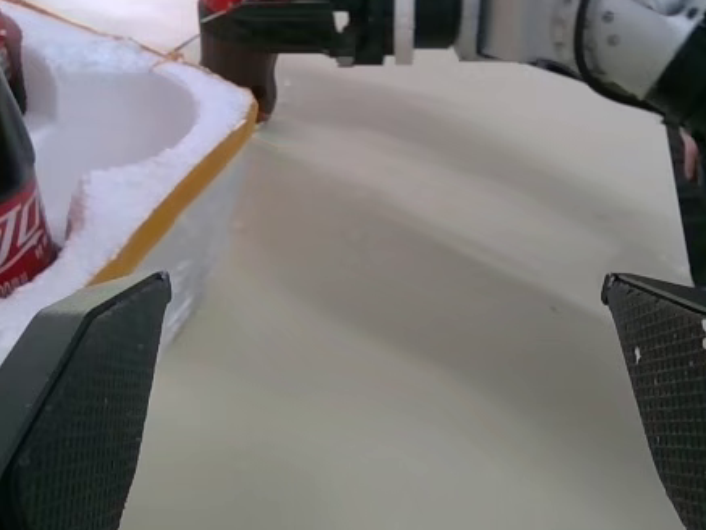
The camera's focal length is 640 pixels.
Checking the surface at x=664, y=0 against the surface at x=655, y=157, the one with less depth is the surface at x=664, y=0.
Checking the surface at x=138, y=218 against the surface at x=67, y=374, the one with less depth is the surface at x=67, y=374.
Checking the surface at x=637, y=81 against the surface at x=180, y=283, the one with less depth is the surface at x=180, y=283.
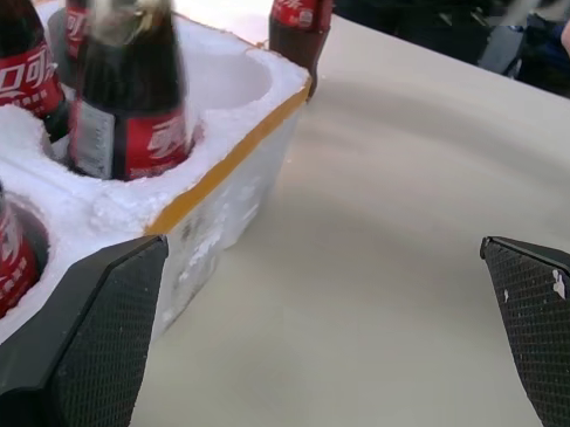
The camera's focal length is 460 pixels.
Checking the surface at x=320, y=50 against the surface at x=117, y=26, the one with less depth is the surface at x=117, y=26.
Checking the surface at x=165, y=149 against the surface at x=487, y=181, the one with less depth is the surface at x=165, y=149.
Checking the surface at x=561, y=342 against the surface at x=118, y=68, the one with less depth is the surface at x=561, y=342.
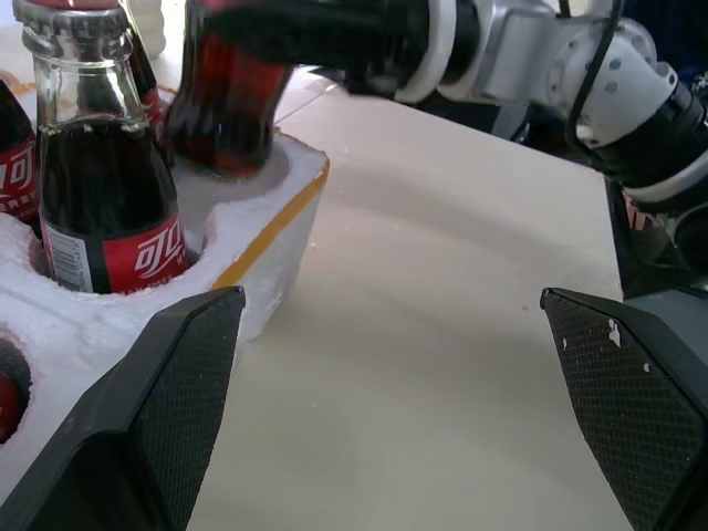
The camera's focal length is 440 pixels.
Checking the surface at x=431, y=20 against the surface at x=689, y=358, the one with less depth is the surface at x=689, y=358.
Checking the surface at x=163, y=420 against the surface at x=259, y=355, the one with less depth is the surface at x=163, y=420.
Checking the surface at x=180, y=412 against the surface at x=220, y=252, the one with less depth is the surface at x=180, y=412.
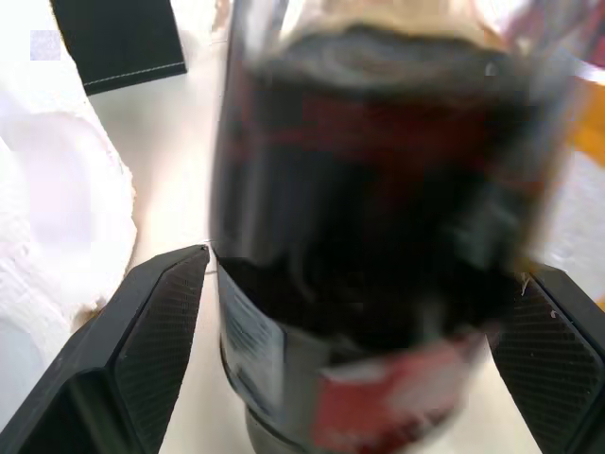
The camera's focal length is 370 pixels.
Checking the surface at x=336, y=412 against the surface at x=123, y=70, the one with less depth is the surface at x=336, y=412.
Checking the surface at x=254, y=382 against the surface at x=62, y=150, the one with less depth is the surface at x=254, y=382.
